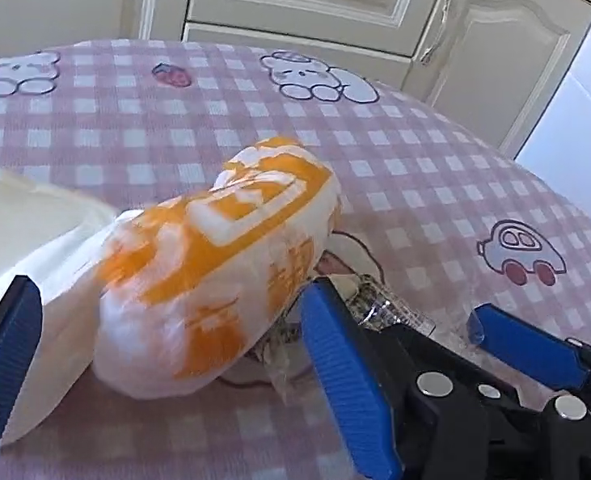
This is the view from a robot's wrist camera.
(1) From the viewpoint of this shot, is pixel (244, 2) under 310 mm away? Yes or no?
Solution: no
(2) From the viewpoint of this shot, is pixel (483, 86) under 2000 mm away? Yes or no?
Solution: yes
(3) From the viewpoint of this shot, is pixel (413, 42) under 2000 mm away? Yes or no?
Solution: yes
